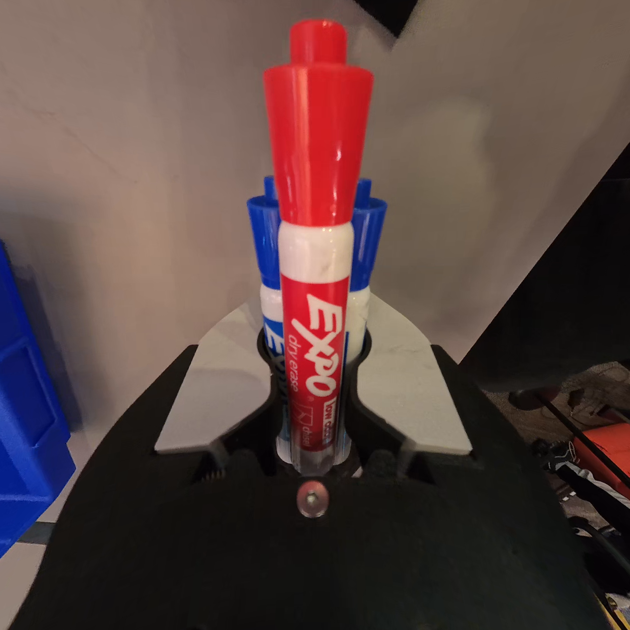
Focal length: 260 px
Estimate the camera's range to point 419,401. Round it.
Roughly 3 in from the viewpoint.
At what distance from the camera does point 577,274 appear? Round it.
It's about 9 in away.
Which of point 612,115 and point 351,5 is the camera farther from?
My answer is point 612,115.
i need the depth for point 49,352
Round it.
The camera is 8 in from point 49,352.
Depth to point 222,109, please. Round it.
5 in, roughly.
